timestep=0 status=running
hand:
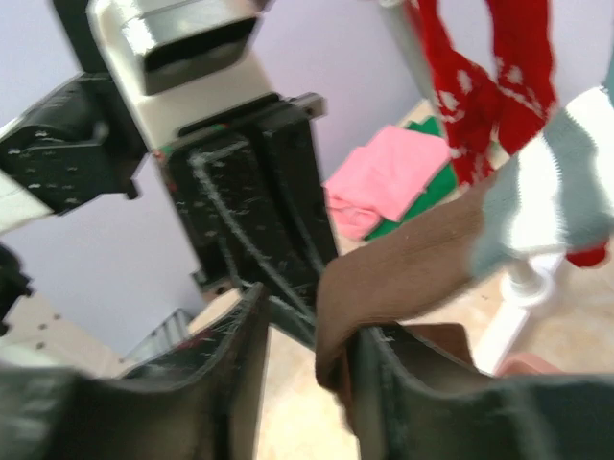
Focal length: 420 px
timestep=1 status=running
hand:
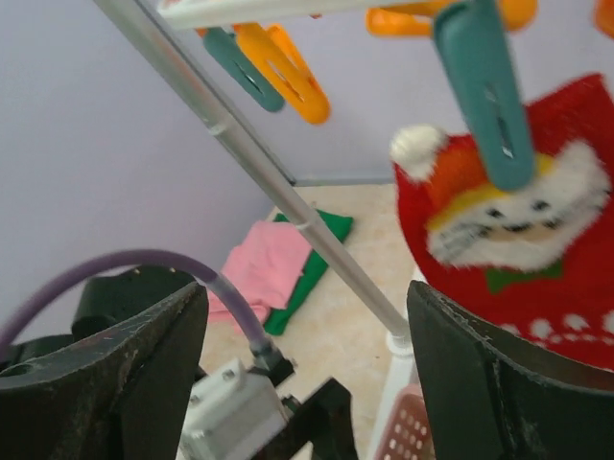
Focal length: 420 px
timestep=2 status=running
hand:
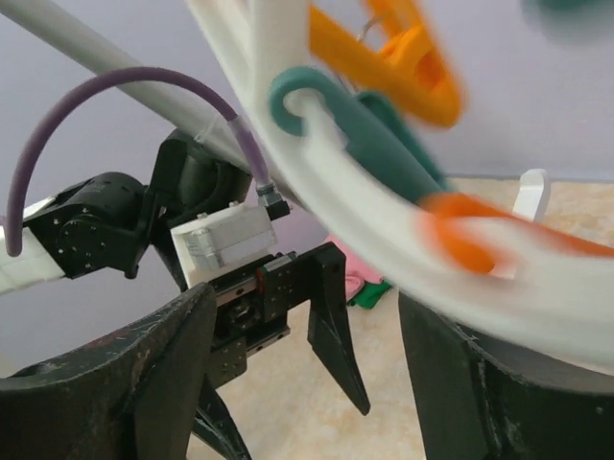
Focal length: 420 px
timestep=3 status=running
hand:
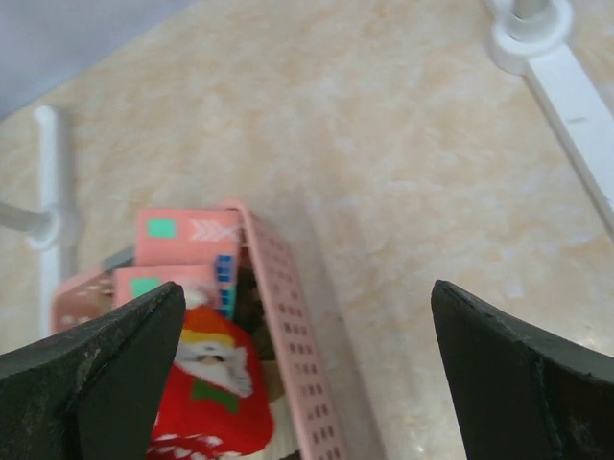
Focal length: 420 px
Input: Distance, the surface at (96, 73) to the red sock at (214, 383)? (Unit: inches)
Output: 20.7 in
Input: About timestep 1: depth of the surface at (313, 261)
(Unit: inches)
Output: 28.5 in
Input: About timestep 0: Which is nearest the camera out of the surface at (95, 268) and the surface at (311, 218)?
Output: the surface at (311, 218)
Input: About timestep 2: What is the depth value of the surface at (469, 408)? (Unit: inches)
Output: 3.2 in
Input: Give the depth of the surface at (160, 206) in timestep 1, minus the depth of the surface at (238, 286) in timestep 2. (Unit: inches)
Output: 22.0 in
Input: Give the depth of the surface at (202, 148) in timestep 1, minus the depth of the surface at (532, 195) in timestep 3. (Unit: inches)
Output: 22.9 in
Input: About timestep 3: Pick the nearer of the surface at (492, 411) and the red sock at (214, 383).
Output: the surface at (492, 411)
